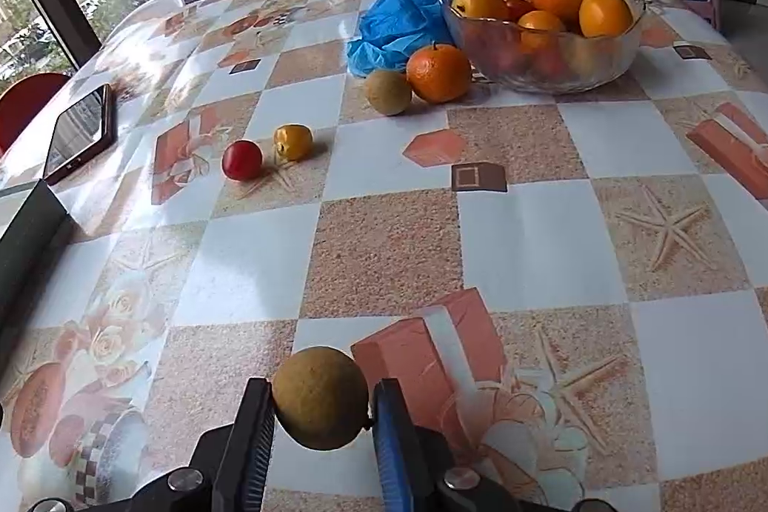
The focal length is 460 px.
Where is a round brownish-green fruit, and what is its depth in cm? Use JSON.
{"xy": [319, 396], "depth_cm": 10.8}
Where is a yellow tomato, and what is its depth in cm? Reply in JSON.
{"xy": [293, 142], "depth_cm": 23.6}
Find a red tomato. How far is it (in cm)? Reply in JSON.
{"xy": [241, 159], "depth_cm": 23.7}
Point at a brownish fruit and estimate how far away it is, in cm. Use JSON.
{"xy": [388, 92], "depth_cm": 22.9}
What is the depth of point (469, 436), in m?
0.132
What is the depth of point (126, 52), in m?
0.537
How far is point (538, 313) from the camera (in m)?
0.149
